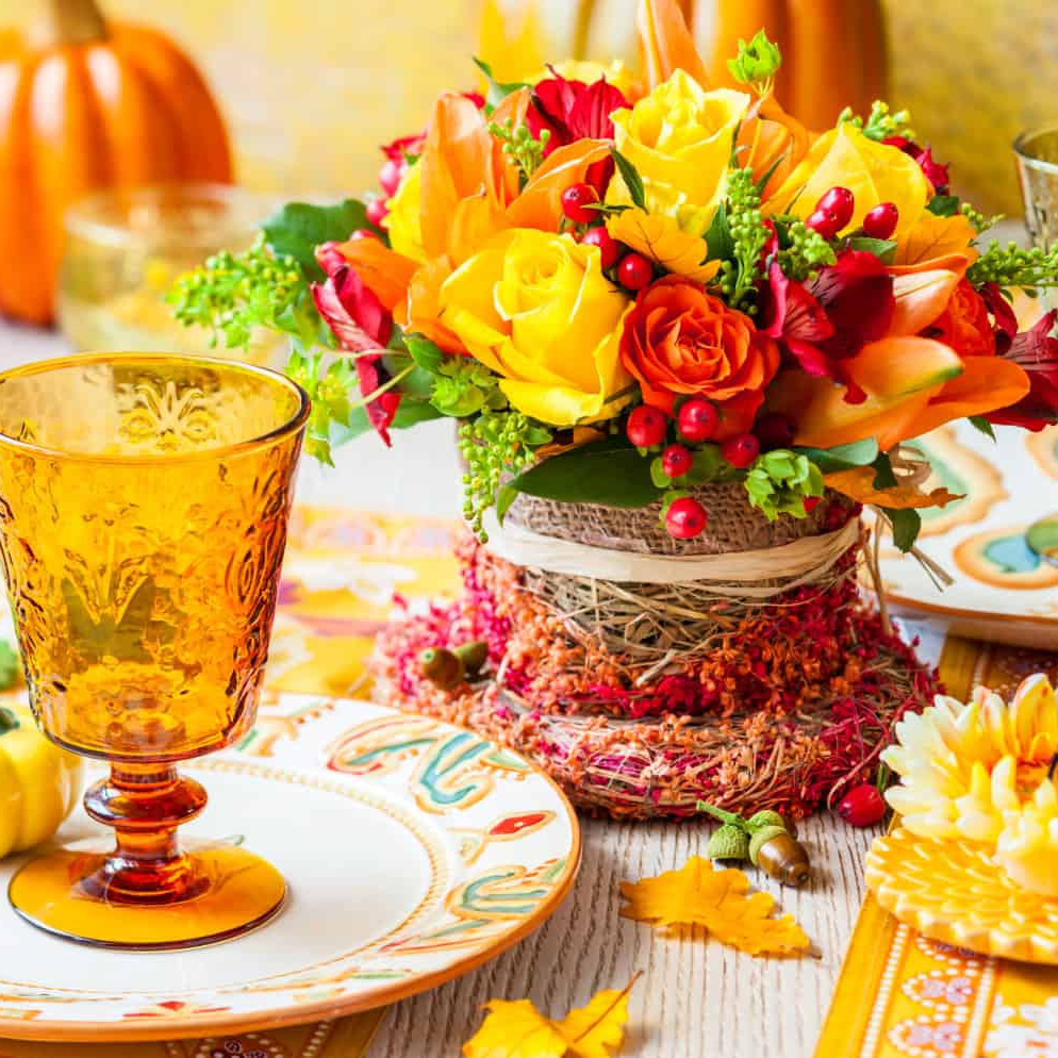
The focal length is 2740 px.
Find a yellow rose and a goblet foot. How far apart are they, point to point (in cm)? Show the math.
Yellow rose: at (542, 325), depth ≈ 75.4 cm
Goblet foot: at (158, 919), depth ≈ 74.1 cm
Offset across the image ≈ 19.2 cm
Depth offset = 75.4 − 74.1 = 1.3 cm
Distance = √(offset across the image² + depth offset²) = √(19.2² + 1.3²) = 19.2 cm
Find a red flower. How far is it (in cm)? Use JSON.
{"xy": [357, 331], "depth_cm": 80.4}
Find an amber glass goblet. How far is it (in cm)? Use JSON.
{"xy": [141, 613], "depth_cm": 71.2}
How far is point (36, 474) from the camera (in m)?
0.70
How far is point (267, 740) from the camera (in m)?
0.85
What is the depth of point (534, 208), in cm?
77.2
